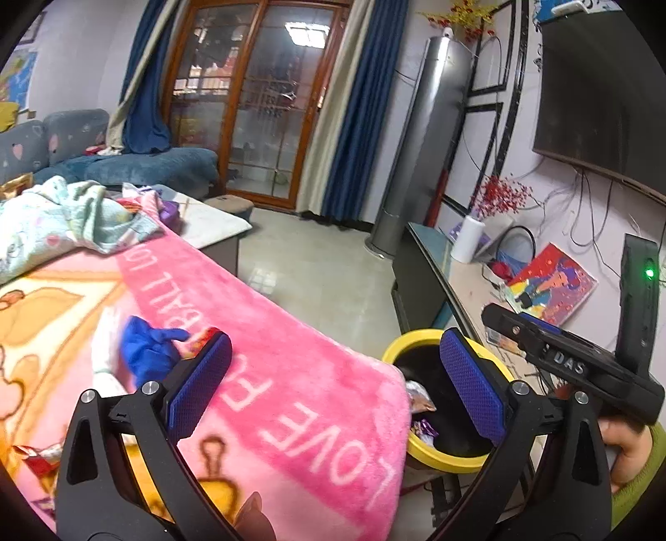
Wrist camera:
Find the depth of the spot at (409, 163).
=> 165.1 centimeters.
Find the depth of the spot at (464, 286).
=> 83.0 centimeters.
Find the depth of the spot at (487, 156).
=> 126.4 centimeters.
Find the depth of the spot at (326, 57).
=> 173.6 centimeters.
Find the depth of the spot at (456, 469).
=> 20.9 centimeters.
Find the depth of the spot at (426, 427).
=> 44.3 centimeters.
